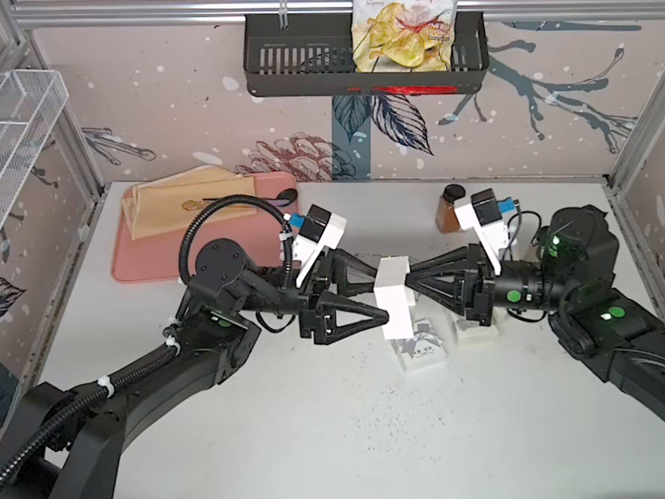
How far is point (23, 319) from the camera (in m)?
1.016
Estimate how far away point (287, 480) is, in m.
0.840
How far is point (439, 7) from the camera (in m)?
0.866
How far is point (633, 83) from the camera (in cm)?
107.6
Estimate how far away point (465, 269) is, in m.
0.627
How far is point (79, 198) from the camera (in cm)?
124.3
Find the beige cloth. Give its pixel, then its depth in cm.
(170, 201), 119.5 cm
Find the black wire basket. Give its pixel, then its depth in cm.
(282, 59), 107.7 cm
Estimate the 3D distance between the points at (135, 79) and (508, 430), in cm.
92.7
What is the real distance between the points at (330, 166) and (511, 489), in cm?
73.4
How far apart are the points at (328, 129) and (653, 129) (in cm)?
67.3
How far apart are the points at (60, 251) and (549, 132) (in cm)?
107.1
